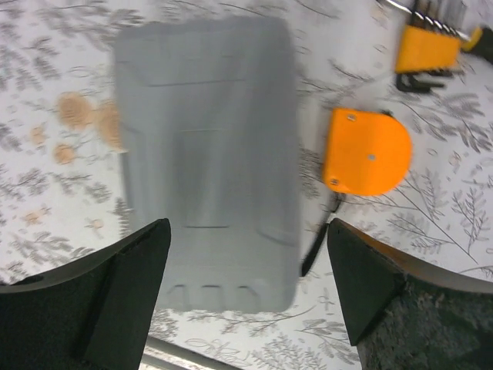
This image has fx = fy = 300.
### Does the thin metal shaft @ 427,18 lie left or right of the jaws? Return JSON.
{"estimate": "right"}

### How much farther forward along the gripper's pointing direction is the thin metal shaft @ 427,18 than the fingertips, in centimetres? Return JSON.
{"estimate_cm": 13.2}

